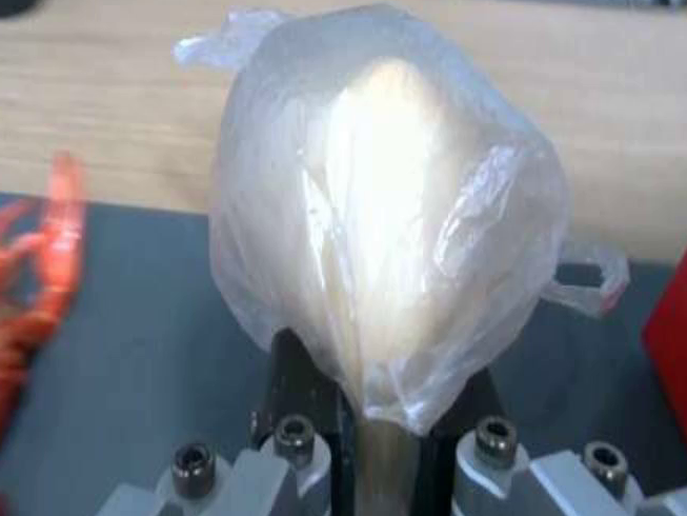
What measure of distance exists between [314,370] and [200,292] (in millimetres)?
74

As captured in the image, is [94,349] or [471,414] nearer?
[471,414]

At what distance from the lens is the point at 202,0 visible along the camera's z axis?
0.288 m

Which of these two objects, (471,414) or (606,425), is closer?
(471,414)

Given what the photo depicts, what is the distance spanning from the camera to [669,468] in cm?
14.0

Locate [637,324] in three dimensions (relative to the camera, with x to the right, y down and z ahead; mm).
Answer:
(96, 17, 168)

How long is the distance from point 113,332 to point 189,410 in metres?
0.034

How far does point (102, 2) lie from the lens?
0.279 metres

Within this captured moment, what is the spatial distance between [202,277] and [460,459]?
0.107m

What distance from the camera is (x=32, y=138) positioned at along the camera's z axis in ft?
0.689

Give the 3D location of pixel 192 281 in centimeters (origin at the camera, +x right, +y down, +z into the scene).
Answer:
(-5.0, 0.6, 16.6)

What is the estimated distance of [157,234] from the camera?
0.177 m

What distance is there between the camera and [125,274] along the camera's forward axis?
0.165m

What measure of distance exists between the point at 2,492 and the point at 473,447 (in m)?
0.118

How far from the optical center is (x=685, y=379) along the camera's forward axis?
5.72 inches

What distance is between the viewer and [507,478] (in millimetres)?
85

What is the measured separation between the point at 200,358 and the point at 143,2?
19.6cm

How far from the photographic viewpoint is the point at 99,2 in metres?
0.279

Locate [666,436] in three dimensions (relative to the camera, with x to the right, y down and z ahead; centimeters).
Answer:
(9.2, 3.8, 14.4)

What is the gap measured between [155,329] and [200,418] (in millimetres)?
29
